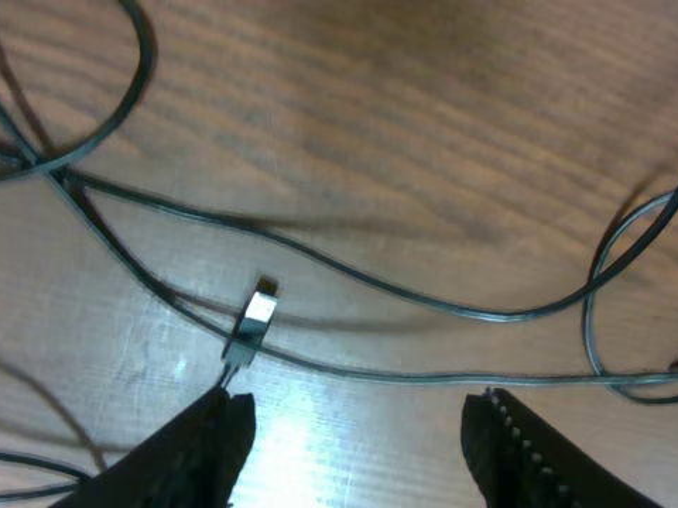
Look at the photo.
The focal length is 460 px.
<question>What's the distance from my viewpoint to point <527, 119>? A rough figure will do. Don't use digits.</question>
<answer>twenty-two centimetres</answer>
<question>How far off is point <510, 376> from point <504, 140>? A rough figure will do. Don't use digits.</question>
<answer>thirteen centimetres</answer>
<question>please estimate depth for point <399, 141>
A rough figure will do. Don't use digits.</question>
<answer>twenty-two centimetres</answer>
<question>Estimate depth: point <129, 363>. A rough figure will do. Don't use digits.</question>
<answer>twenty-three centimetres</answer>
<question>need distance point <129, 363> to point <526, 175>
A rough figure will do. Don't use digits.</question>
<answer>twenty-two centimetres</answer>
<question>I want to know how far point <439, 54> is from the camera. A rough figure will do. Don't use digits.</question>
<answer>twenty-two centimetres</answer>
